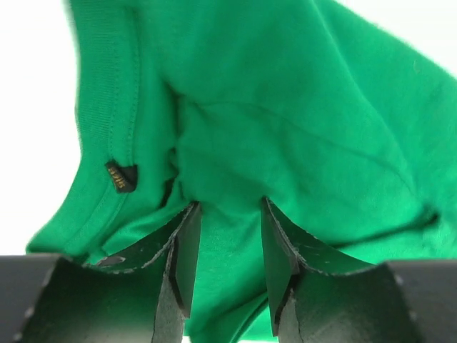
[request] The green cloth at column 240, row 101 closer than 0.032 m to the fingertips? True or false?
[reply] False.
